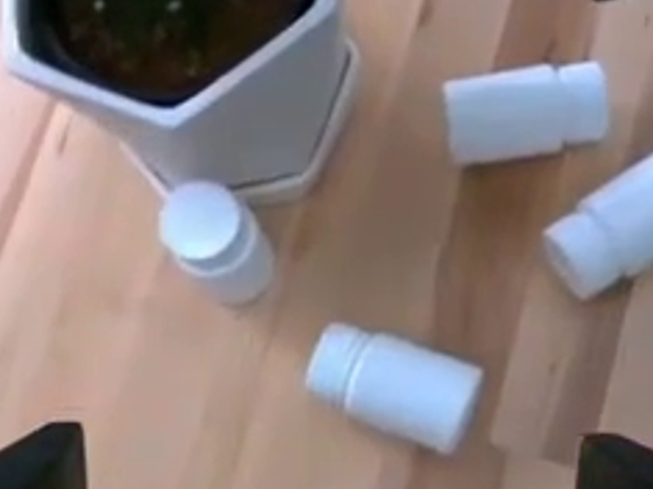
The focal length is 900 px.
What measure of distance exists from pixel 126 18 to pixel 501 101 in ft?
0.569

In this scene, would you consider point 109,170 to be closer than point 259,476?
No

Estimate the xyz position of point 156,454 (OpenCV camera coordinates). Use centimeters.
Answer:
(-8.3, 10.2, 42.5)

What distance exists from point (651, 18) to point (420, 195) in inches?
5.62

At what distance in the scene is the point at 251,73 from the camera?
328 mm

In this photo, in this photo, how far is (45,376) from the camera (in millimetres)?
444

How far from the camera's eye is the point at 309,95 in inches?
15.01

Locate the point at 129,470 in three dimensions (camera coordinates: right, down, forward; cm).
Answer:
(-9.6, 11.0, 42.4)

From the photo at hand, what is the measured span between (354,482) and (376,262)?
0.106 m

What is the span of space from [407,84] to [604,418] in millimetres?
189

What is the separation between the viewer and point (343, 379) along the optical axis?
389 millimetres

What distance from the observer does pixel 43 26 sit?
13.93 inches

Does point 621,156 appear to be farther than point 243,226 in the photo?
Yes

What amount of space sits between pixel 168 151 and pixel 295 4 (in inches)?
2.97

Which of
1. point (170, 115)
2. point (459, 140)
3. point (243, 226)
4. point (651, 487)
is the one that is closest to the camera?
point (651, 487)

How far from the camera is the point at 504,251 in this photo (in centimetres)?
43.4

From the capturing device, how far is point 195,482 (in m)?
0.418

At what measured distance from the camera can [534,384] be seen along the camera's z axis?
413mm

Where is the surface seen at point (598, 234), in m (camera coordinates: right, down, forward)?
(0.115, -0.003, 0.393)

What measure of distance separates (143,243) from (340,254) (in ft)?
0.335

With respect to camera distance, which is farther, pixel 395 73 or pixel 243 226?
pixel 395 73

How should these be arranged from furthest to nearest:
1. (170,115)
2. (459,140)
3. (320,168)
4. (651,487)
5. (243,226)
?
(320,168) → (459,140) → (243,226) → (170,115) → (651,487)

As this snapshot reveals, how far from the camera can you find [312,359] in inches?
16.91
